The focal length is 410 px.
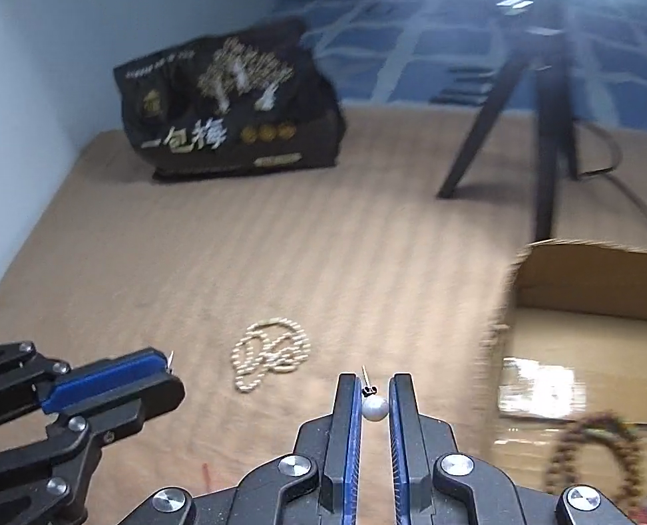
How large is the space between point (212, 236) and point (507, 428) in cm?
30.1

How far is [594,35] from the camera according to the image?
0.52 meters

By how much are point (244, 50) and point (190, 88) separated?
76mm

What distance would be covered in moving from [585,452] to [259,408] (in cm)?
20.9

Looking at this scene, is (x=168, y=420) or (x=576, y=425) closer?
(x=576, y=425)

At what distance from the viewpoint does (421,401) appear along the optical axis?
0.24 metres

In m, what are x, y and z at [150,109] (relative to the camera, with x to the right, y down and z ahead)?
(-0.190, -0.165, 0.395)

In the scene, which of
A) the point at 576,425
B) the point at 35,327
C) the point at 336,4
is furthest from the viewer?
the point at 336,4

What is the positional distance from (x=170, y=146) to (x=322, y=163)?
0.556 feet

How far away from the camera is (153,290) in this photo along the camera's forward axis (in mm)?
360

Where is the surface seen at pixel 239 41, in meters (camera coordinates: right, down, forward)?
(-0.080, -0.198, 0.325)

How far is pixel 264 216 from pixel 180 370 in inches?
6.27

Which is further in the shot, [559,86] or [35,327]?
[35,327]

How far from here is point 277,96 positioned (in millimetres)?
355

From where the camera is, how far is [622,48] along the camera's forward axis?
482mm

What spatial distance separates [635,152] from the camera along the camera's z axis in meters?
0.31

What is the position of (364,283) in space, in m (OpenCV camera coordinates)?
(0.030, 0.016, 0.303)

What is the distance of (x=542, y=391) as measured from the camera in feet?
0.69

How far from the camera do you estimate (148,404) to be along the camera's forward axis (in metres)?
0.14

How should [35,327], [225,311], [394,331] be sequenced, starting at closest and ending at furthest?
[394,331] → [225,311] → [35,327]

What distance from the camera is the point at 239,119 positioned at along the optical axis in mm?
379

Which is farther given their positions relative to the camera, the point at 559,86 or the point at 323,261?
the point at 323,261

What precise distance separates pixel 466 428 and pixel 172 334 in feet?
0.78
